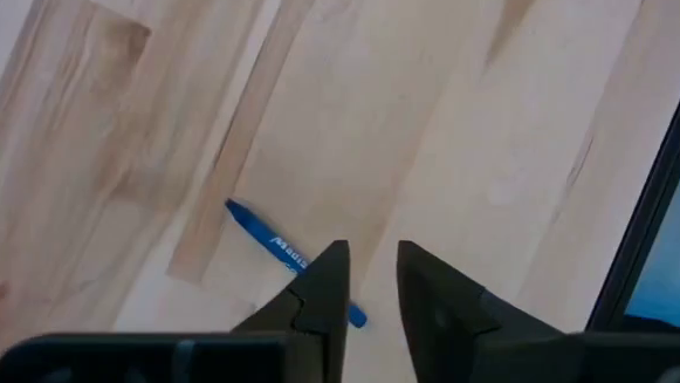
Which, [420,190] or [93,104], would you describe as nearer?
[93,104]

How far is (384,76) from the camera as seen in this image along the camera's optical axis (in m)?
0.187

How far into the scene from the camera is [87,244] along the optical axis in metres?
0.166

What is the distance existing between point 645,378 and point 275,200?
158 mm

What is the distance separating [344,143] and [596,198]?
15.5 centimetres

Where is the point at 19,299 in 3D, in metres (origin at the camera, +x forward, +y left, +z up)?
(0.162, 0.137, -0.046)

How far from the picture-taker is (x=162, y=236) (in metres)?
0.172

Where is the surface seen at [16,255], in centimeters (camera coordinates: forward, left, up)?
(16.0, 13.7, -2.7)

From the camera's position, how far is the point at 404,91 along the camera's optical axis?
0.190 meters

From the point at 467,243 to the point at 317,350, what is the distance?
0.171 meters

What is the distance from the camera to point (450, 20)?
7.54 inches

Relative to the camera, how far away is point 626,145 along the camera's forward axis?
22.1 cm

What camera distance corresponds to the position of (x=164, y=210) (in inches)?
6.74

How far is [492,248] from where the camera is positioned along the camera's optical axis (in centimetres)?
20.8

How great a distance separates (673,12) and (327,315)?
0.927 feet

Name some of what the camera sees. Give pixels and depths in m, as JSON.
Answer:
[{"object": "blue pen", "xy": [284, 255], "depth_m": 0.179}]

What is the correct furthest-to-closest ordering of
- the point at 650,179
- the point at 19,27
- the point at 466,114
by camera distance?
the point at 650,179 > the point at 466,114 > the point at 19,27
